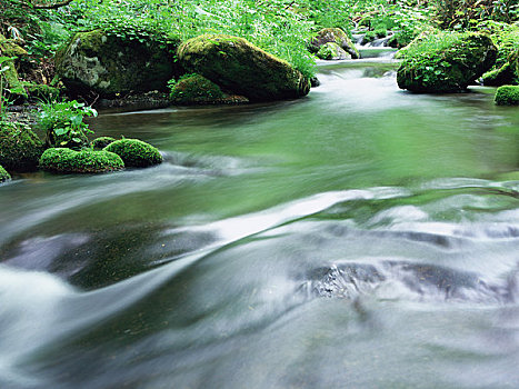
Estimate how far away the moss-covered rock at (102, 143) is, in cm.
525.4
